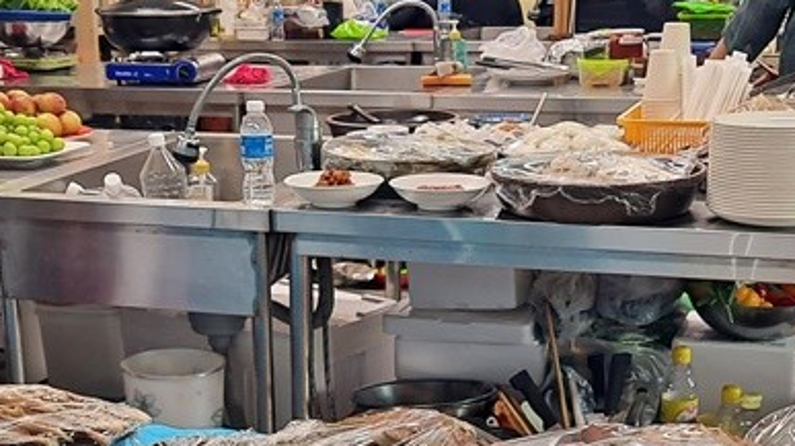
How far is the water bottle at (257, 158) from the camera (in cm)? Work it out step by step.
Endpoints: (257, 99), (257, 205)
Real size ~ 18.6 cm
Size in the image = 205 - 99 = 106 px
Focal length ~ 1420 px
Distance = focal length * real size / size in the image = 1420 * 18.6 / 106 = 249.2 cm
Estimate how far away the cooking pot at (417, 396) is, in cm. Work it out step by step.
Endpoints: (356, 390), (494, 404)
Real size ~ 24.4 cm
Size in the image = sqrt((494 - 356)**2 + (404 - 390)**2) = 139 px
Distance = focal length * real size / size in the image = 1420 * 24.4 / 139 = 249.3 cm
